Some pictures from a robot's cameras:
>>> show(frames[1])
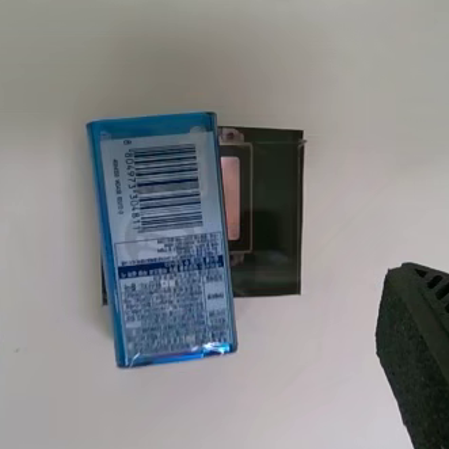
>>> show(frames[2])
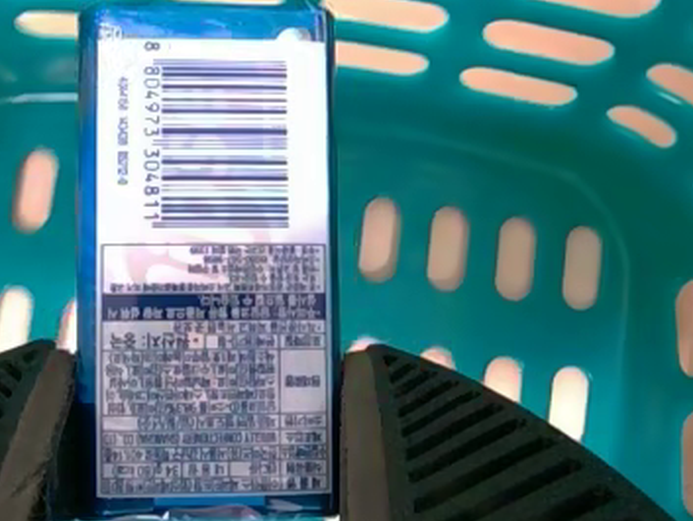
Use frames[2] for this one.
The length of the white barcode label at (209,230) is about 2.7 inches.
